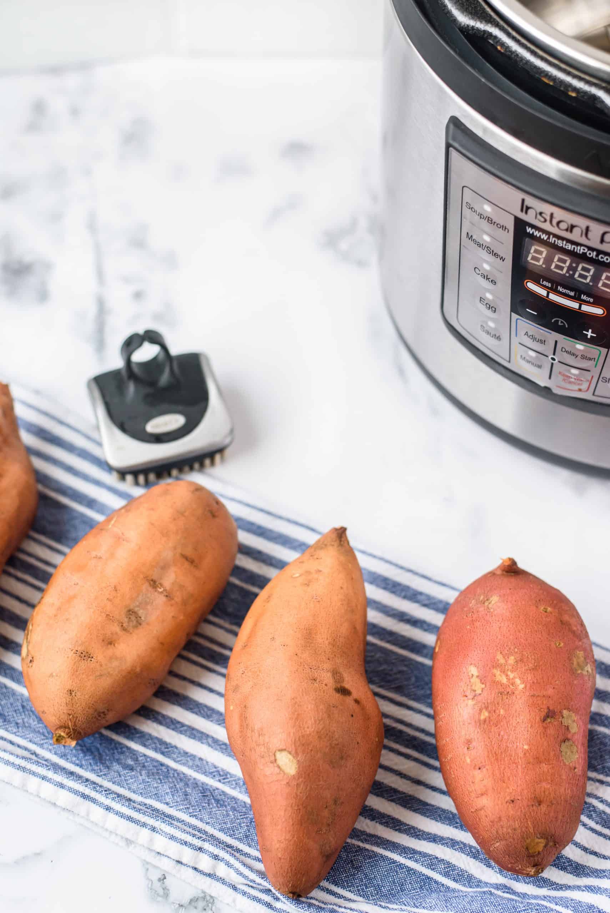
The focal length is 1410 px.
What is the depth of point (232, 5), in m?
0.888
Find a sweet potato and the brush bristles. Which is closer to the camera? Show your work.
Sweet potato: pixel (304, 711), depth ≈ 59.2 cm
Brush bristles: pixel (169, 473), depth ≈ 73.6 cm
Comparison: 59.2 < 73.6
Closer: sweet potato
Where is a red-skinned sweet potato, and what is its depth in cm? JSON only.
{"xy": [514, 714], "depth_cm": 58.8}
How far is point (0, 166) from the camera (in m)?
0.870
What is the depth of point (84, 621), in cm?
62.5
